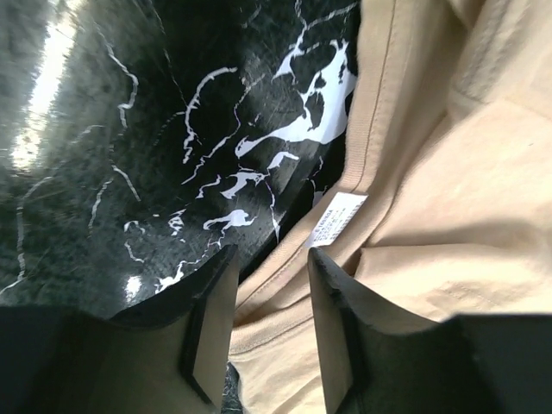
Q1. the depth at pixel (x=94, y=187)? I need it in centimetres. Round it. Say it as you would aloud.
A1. Thirteen centimetres.

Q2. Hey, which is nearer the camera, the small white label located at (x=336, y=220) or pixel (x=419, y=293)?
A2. The small white label located at (x=336, y=220).

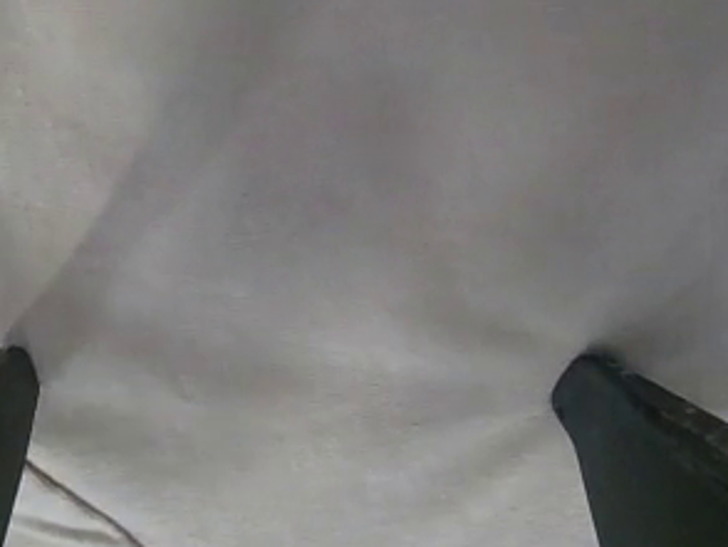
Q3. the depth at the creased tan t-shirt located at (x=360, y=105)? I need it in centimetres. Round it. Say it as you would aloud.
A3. Thirteen centimetres.

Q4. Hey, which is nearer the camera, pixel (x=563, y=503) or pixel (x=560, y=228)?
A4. Pixel (x=560, y=228).

